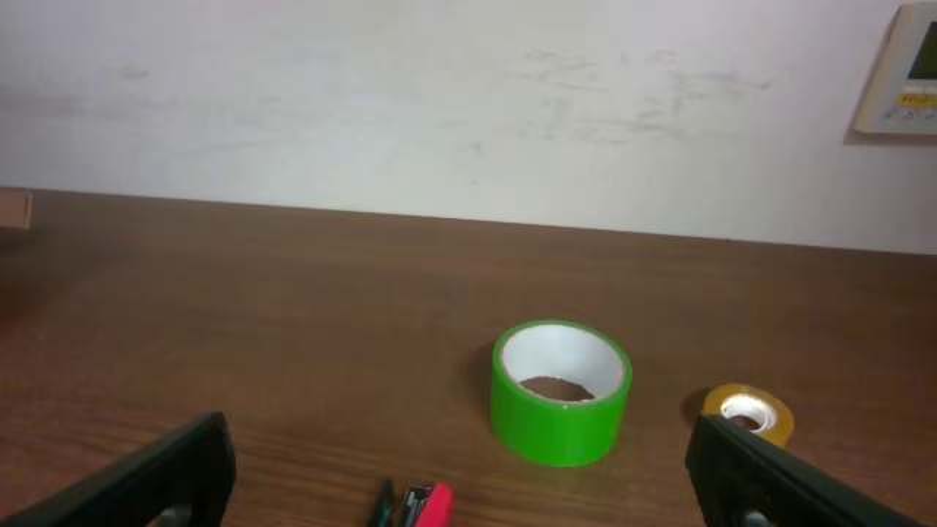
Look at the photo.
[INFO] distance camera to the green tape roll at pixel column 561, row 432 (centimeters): 28.1
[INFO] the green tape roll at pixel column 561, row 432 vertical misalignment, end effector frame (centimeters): 13.7 down
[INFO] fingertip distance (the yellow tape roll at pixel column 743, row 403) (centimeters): 30.5
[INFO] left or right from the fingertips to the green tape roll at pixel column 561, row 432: right
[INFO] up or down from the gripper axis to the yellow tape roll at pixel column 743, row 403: down
